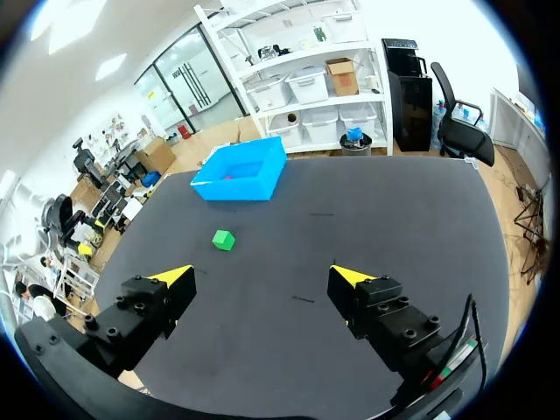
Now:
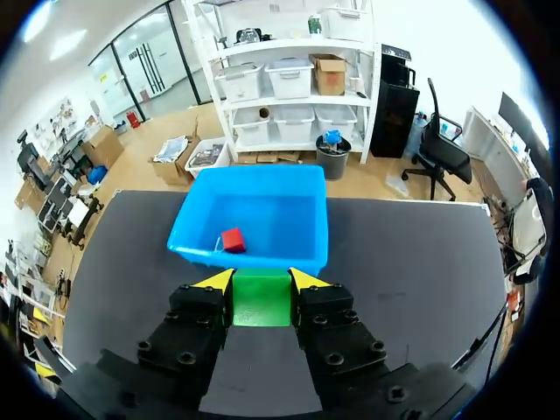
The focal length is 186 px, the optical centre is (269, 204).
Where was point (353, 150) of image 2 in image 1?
[378, 145]
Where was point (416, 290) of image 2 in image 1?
[349, 214]
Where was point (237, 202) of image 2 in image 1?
[240, 168]
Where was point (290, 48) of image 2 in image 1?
[307, 58]
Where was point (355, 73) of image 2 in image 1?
[371, 71]
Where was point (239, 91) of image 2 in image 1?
[268, 101]
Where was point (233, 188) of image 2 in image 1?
[237, 160]
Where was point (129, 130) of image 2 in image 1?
[181, 141]
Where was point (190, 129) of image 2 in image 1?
[234, 137]
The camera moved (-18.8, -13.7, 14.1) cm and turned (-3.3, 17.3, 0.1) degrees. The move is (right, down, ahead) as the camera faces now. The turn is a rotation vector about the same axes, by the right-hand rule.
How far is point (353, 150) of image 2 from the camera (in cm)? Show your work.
Match in image 1: (378, 145)
Lens distortion: too large to triangulate
Estimated depth ≈ 133.0 cm
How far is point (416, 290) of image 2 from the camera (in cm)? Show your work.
Match in image 1: (349, 214)
Lens distortion: too large to triangulate
Estimated depth ≈ 19.9 cm
